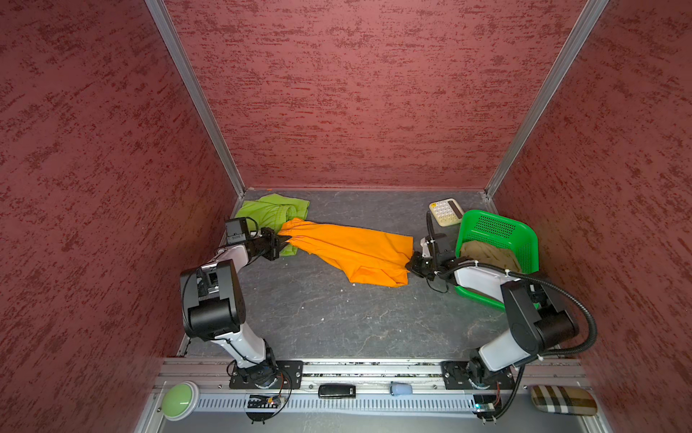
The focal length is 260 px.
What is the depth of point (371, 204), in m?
1.20
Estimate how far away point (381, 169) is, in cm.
119.8
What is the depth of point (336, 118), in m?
0.99
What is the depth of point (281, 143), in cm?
108.1
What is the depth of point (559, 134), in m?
0.88
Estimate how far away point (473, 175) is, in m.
1.23
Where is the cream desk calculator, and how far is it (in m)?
(447, 212), 1.139 m
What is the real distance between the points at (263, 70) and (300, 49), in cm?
14.7
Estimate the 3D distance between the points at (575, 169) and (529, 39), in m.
0.42
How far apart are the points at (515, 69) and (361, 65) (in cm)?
51.9
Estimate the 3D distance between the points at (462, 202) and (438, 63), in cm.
60.7
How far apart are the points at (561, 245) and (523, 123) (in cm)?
47.7
